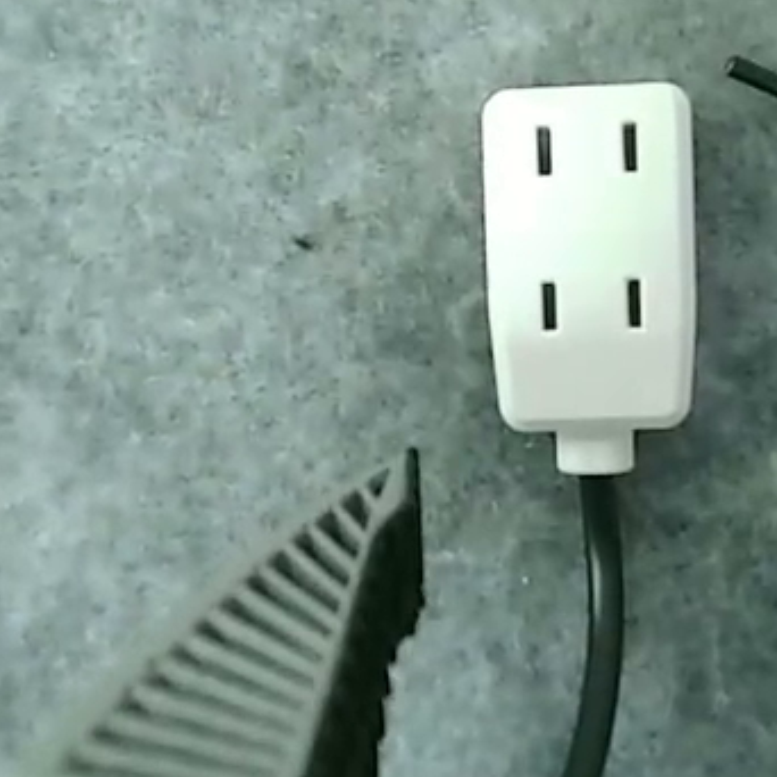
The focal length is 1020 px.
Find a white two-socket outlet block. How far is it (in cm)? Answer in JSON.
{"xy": [589, 246], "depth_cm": 14.4}
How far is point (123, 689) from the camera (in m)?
0.085
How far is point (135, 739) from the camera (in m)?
0.080
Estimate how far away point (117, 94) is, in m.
0.169
